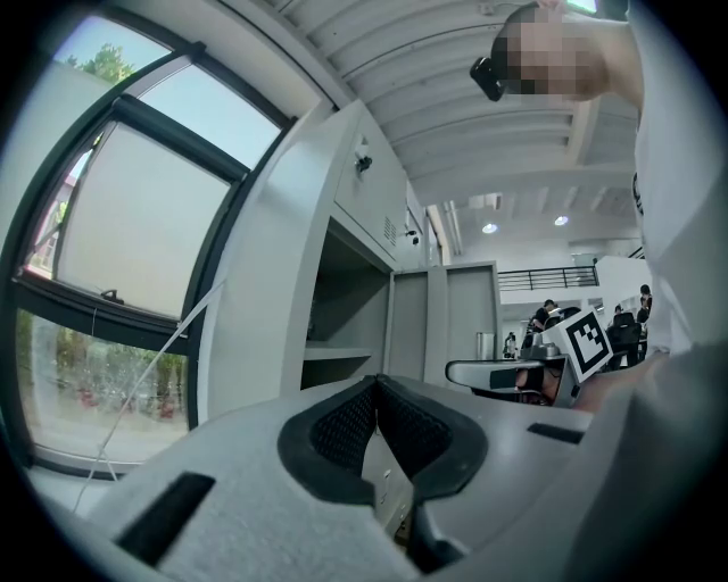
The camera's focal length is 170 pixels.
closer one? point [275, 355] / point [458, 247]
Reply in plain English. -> Closer: point [275, 355]
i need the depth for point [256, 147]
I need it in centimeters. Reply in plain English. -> 76.4 centimeters from the camera.
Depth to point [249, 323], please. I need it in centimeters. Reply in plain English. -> I'd say 25.1 centimeters.
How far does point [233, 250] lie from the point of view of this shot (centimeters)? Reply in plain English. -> I'd estimate 47.2 centimeters.
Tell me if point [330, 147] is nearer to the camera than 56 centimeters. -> Yes
